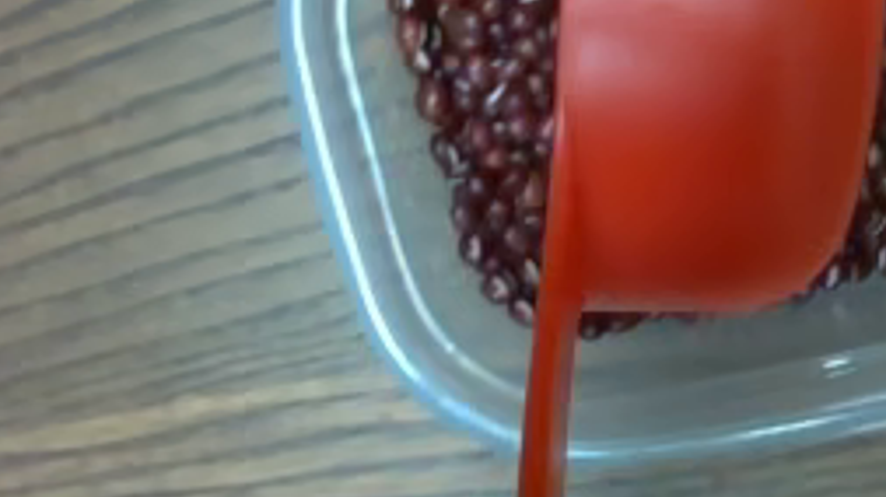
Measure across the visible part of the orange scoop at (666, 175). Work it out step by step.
Actual size ≈ 2.9 cm
Edge pixels: (553, 166), (857, 192)
Apparent size = √((857 - 553)² + (192 - 166)²) = 305 px
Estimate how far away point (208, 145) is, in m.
0.259
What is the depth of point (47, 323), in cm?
26.9
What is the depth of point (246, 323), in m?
0.265
